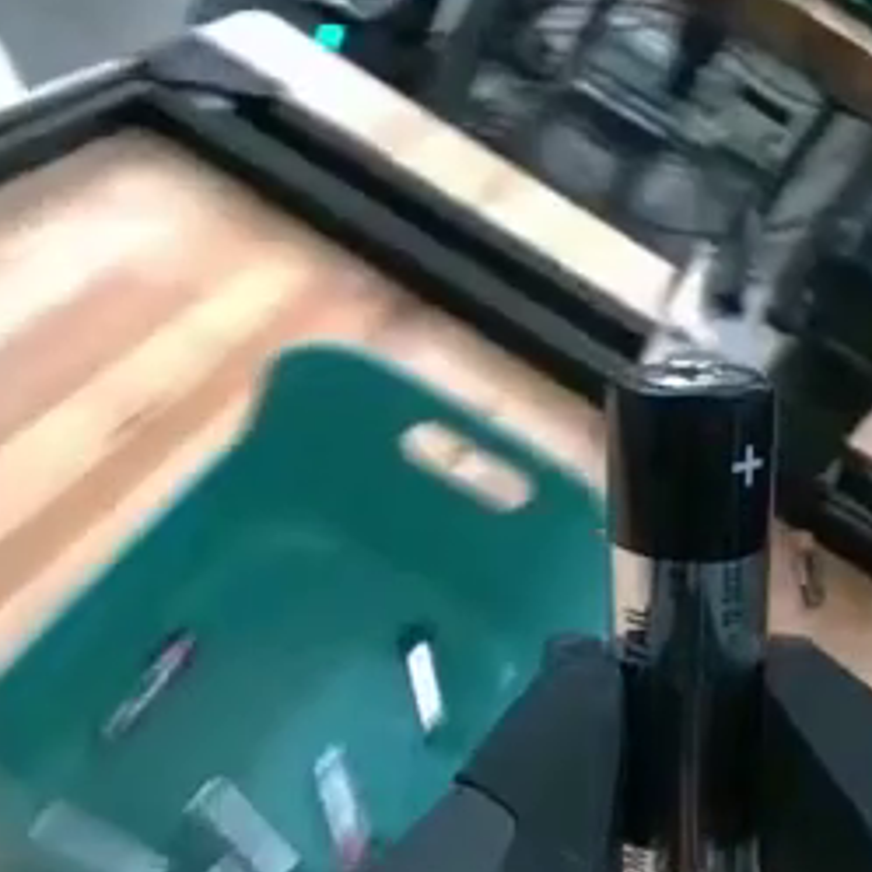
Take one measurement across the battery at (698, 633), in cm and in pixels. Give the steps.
Physical size ≈ 1.3 cm
Edge pixels: (614, 633), (765, 633)
Size in the image = 765 − 614 = 151 px
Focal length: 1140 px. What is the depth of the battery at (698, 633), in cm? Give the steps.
Distance = focal length × physical size / size in the image = 1140 × 1.3 / 151 = 9.8 cm
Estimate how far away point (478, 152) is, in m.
0.723
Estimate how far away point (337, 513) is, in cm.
42.6
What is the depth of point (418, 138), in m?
0.701
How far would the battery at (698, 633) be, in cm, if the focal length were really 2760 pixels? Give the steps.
Distance = focal length × physical size / size in the image = 2760 × 1.3 / 151 = 23.8 cm
